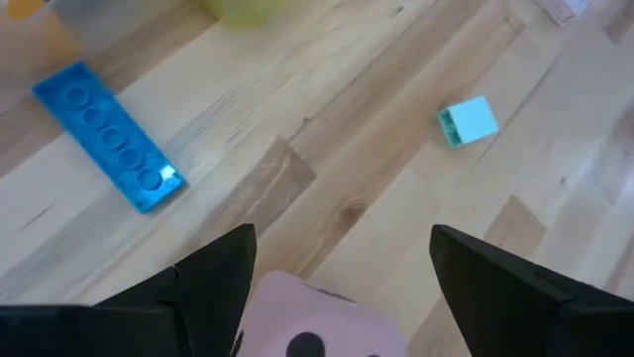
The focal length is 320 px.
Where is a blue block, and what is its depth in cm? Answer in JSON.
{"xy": [73, 93], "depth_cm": 18.8}
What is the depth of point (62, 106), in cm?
18.6
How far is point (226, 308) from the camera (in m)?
0.079
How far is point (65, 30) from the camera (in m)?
0.182
